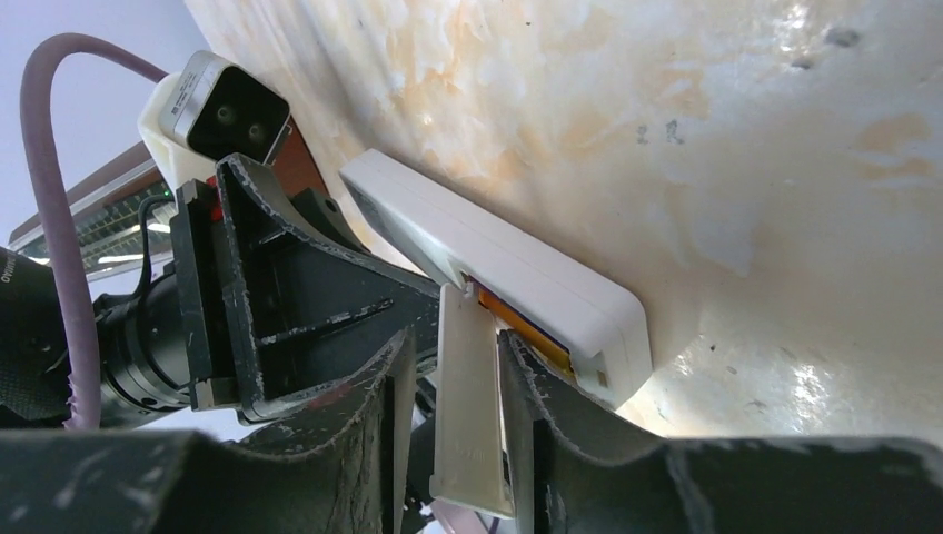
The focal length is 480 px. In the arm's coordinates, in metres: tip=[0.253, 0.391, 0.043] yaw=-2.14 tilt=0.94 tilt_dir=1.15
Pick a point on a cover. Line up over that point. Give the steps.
Cover: at (468, 423)
Spot straight below the gripper: (470, 329)
Offset right in the image ~ 0.024 m
Offset up in the image ~ 0.005 m, after correcting for the viewing angle (in raw pixels, the point is below the landing spot)
Image right, in the arm's axes = (cos(yaw), sin(yaw)) = (cos(-2.14), sin(-2.14)) = (-0.539, -0.842)
Image up, in the arm's axes = (-sin(yaw), cos(yaw)) = (0.842, -0.539)
Move = offset right * image right + offset up * image up = 0.024 * (-0.539, -0.842) + 0.005 * (0.842, -0.539) = (-0.009, -0.023) m
New position = tip + move = (0.253, 0.391) + (-0.009, -0.023) = (0.244, 0.368) m
Length of the move = sqrt((-0.009)**2 + (-0.023)**2) = 0.025 m
Already lined up (within 0.02 m)? 0.025 >= 0.02, so no
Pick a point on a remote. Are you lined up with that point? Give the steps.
Remote: at (500, 261)
Spot straight below the gripper: (470, 329)
Offset right in the image ~ -0.002 m
Offset up in the image ~ 0.025 m
Image right, in the arm's axes = (cos(yaw), sin(yaw)) = (cos(-2.14), sin(-2.14)) = (-0.539, -0.842)
Image up, in the arm's axes = (-sin(yaw), cos(yaw)) = (0.842, -0.539)
Move = offset right * image right + offset up * image up = -0.002 * (-0.539, -0.842) + 0.025 * (0.842, -0.539) = (0.022, -0.012) m
New position = tip + move = (0.253, 0.391) + (0.022, -0.012) = (0.275, 0.379) m
Length of the move = sqrt(0.022**2 + (-0.012)**2) = 0.025 m
Lined up (within 0.02 m)? 0.025 >= 0.02, so no
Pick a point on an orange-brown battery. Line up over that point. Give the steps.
Orange-brown battery: at (522, 322)
Spot straight below the gripper: (470, 329)
Offset right in the image ~ 0.014 m
Offset up in the image ~ 0.019 m
Image right, in the arm's axes = (cos(yaw), sin(yaw)) = (cos(-2.14), sin(-2.14)) = (-0.539, -0.842)
Image up, in the arm's axes = (-sin(yaw), cos(yaw)) = (0.842, -0.539)
Move = offset right * image right + offset up * image up = 0.014 * (-0.539, -0.842) + 0.019 * (0.842, -0.539) = (0.008, -0.022) m
New position = tip + move = (0.253, 0.391) + (0.008, -0.022) = (0.261, 0.369) m
Length of the move = sqrt(0.008**2 + (-0.022)**2) = 0.023 m
Already lined up (within 0.02 m)? 0.023 >= 0.02, so no
